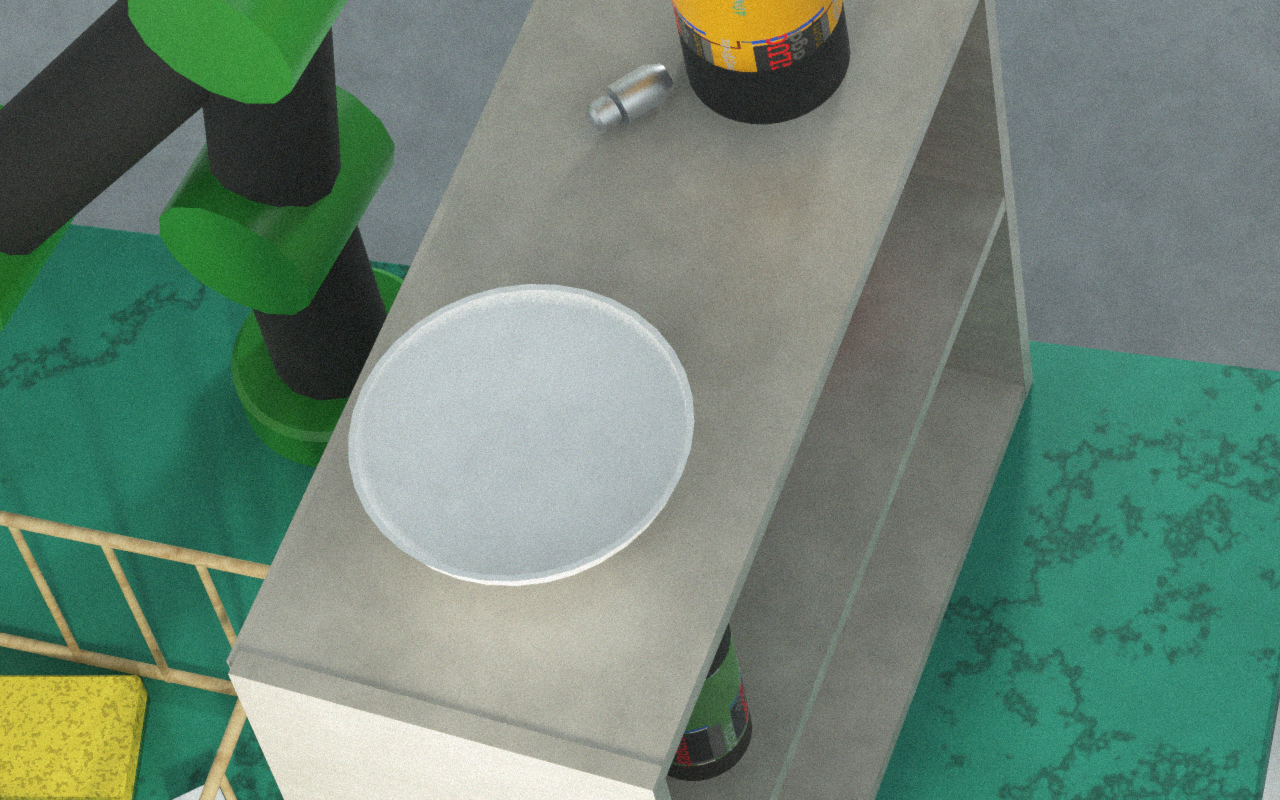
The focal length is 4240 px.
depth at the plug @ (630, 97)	6.3 feet
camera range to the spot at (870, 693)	7.1 feet
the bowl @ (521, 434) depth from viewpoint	6.1 feet
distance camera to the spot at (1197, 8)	11.0 feet
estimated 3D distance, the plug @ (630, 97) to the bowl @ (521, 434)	0.6 feet
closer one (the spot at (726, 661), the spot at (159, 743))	The spot at (726, 661)
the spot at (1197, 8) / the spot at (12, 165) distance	4.7 feet
